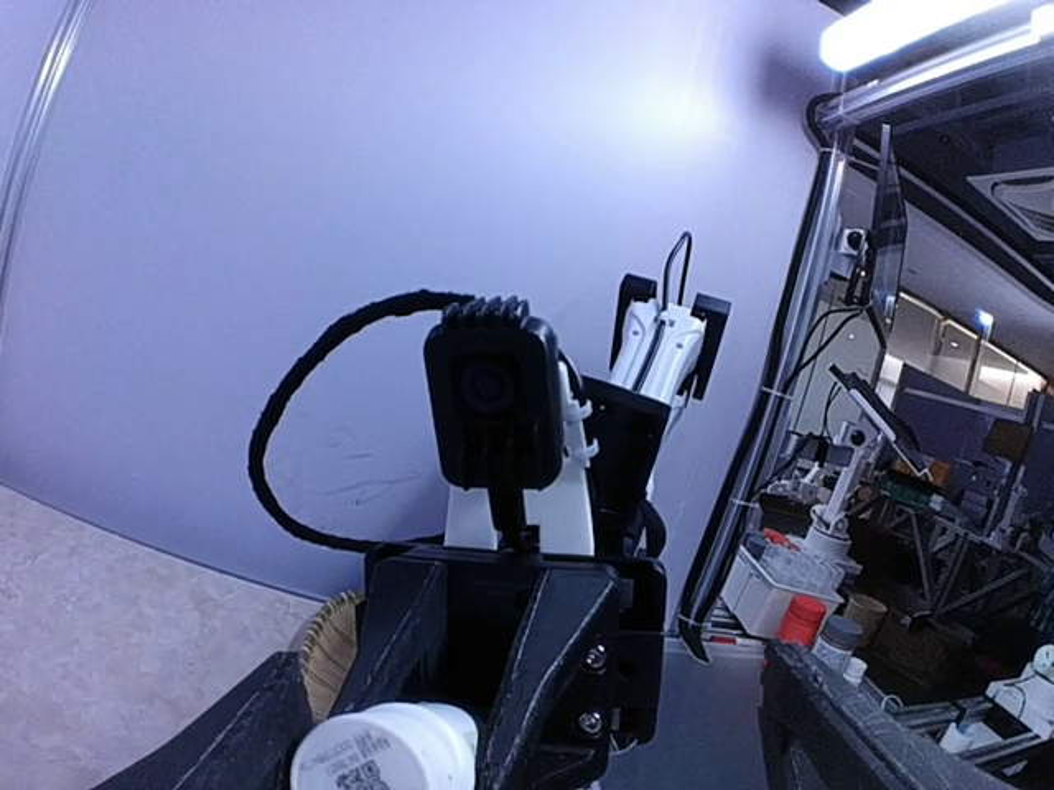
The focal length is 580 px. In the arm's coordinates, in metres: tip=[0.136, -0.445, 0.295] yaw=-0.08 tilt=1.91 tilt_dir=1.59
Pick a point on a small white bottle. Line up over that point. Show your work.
Small white bottle: at (382, 754)
Where the gripper would land: (508, 759)
Offset right in the picture ≈ -0.023 m
Offset up in the picture ≈ -0.017 m
Picture right, in the arm's axes = (cos(yaw), sin(yaw)) = (cos(-0.08), sin(-0.08)) = (0.997, -0.080)
Picture up, in the arm's axes = (-sin(yaw), cos(yaw)) = (0.080, 0.997)
Move = offset right * picture right + offset up * picture up = -0.023 * (0.997, -0.080) + (-0.017) * (0.080, 0.997) = (-0.024, -0.015) m
New position = tip + move = (0.136, -0.445) + (-0.024, -0.015) = (0.112, -0.460) m
Distance to move = sqrt((-0.024)^2 + (-0.015)^2) = 0.028 m
Lined up already (within 0.02 m)? 0.028 >= 0.02, so no
